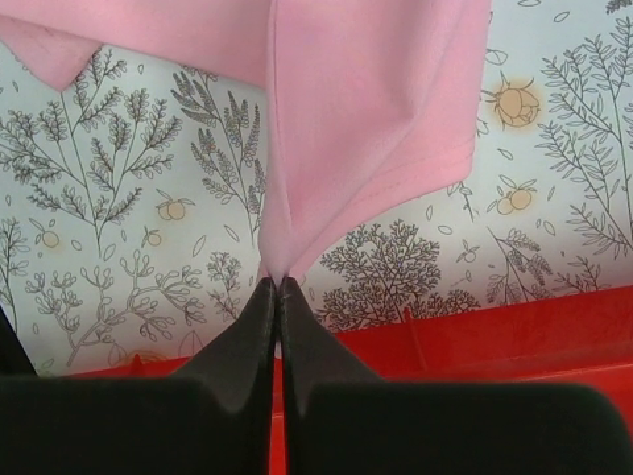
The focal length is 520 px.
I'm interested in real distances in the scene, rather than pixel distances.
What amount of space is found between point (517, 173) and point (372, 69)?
9.0 cm

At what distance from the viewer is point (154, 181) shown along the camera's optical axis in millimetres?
246

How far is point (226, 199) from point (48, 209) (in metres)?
0.091

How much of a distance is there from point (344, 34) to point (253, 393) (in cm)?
17.2

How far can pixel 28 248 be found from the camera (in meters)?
0.261

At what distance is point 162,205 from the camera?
0.251 meters

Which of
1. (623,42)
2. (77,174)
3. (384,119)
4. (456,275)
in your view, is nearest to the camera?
(384,119)

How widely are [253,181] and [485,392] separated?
21.9 centimetres

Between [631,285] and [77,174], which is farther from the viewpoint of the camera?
[631,285]

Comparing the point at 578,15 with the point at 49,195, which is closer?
the point at 578,15

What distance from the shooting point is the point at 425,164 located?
9.21 inches

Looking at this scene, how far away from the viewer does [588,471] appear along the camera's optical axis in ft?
0.105

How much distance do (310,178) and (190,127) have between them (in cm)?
8.0

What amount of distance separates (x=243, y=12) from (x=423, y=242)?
0.137 m

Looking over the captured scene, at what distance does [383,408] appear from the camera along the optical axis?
34mm

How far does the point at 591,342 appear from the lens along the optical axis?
9.35 inches

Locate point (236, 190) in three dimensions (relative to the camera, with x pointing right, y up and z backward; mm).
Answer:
(-39, 23, -249)

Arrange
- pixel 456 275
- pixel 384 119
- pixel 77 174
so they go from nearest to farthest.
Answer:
1. pixel 384 119
2. pixel 77 174
3. pixel 456 275

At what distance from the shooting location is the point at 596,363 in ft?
0.651

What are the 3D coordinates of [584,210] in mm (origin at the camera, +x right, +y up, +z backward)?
(128, 13, -254)

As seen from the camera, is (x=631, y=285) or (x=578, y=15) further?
(x=631, y=285)

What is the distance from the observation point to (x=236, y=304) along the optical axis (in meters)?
0.275

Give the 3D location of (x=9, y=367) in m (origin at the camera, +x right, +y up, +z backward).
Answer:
(-0.180, -0.076, -0.293)
